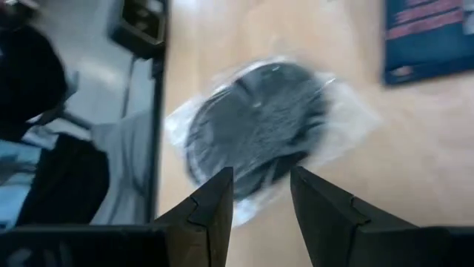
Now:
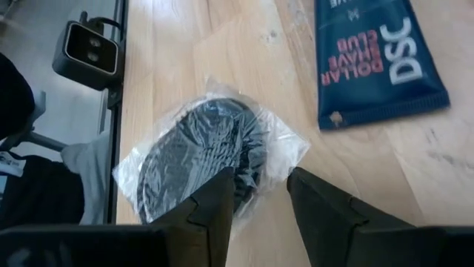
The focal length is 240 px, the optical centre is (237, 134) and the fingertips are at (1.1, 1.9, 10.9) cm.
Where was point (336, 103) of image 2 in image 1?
[405, 57]
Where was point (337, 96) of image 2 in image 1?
[406, 49]
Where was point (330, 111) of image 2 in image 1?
[398, 66]
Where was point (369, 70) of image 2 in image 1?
[447, 22]
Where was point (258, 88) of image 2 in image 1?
[317, 51]
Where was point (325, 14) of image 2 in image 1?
out of view
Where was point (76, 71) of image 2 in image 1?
[126, 38]
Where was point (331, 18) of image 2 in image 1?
out of view
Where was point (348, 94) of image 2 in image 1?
[419, 47]
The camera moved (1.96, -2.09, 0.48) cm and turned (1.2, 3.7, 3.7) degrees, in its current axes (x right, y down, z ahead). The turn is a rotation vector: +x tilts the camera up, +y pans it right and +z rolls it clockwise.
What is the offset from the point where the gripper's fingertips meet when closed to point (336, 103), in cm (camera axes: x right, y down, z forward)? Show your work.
Same point in image 1: (405, 57)
Lens distortion: small
Without the rotation = (405, 57) rotated by (-1.2, -3.7, -3.7) degrees = (377, 56)
Disparity in y = 56 - 103 = -47 px
Pixels from centre = 56 - 134 = -78 px
Depth = (focal length · move down - pixels from centre · move ahead) / disparity = (240 · (-2.09) - (-78) · 0.48) / (-47) = (-501.6 - (-37.44)) / (-47) = -464.16 / (-47) = 9.9 cm
Right of the camera = (x - centre x) · depth / focal length = (336 - 237) · 9.9 / 240 = 4.1 cm
Down from the camera = (y - centre y) · depth / focal length = (103 - 134) · 9.9 / 240 = -1.3 cm
Offset = (right, down, depth) - fingertips = (4.1, -1.3, 9.9) - (1.1, 1.9, 10.9) = (3.0, -3.2, -1.0) cm
Would closing now pinch that exact spot? no
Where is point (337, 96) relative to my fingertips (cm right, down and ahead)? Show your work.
Same point in image 1: (406, 49)
Lens distortion: small
Without the rotation = (406, 49) rotated by (-1.2, -3.7, -3.7) degrees = (377, 48)
Disparity in y = 48 - 96 = -48 px
Pixels from centre = 48 - 134 = -86 px
Depth = (focal length · move down - pixels from centre · move ahead) / disparity = (240 · (-2.09) - (-86) · 0.48) / (-48) = (-501.6 - (-41.28)) / (-48) = -460.32 / (-48) = 9.6 cm
Right of the camera = (x - centre x) · depth / focal length = (337 - 237) · 9.6 / 240 = 4.0 cm
Down from the camera = (y - centre y) · depth / focal length = (96 - 134) · 9.6 / 240 = -1.5 cm
Offset = (right, down, depth) - fingertips = (4.0, -1.5, 9.6) - (1.1, 1.9, 10.9) = (2.9, -3.4, -1.3) cm
Would closing now pinch that exact spot? no
